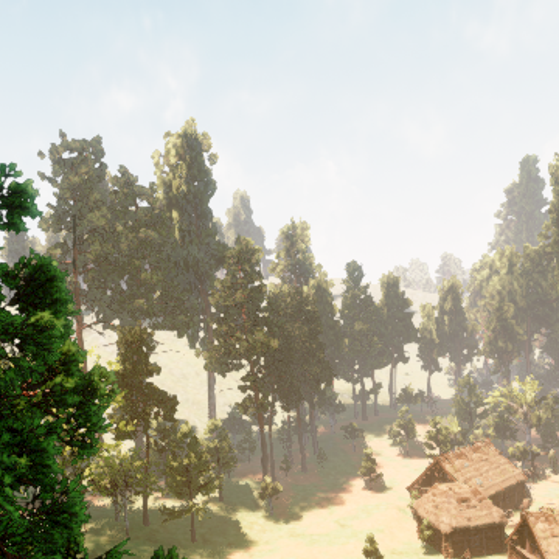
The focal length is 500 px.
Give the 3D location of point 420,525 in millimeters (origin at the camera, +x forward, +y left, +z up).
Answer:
(56088, -15852, -28343)

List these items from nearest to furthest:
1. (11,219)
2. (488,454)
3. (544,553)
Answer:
(11,219) < (544,553) < (488,454)

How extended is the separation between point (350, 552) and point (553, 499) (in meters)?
31.3

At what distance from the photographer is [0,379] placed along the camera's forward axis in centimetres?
788

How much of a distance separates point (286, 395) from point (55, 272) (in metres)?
67.9

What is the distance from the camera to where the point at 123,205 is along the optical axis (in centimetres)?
7605

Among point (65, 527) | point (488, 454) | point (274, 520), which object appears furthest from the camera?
point (488, 454)

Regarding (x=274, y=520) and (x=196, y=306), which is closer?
(x=274, y=520)

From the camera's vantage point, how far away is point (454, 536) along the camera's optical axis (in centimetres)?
5085

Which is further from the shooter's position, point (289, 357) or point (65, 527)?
point (289, 357)

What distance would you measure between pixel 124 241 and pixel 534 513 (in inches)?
2273

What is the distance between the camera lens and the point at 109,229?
7508cm

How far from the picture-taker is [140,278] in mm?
71232

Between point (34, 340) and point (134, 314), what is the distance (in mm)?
65183

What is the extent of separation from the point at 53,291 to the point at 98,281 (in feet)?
224

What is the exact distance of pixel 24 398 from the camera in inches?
323

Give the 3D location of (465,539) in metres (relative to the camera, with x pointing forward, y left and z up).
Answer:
(50.96, -18.88, -27.00)

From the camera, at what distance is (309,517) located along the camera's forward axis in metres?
62.1

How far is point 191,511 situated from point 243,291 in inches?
1217

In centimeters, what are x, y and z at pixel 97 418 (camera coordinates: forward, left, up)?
(967, 383, -290)

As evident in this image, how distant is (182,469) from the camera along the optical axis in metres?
55.1

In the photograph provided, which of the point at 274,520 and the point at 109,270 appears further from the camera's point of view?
the point at 109,270

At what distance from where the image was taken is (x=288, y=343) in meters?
76.8
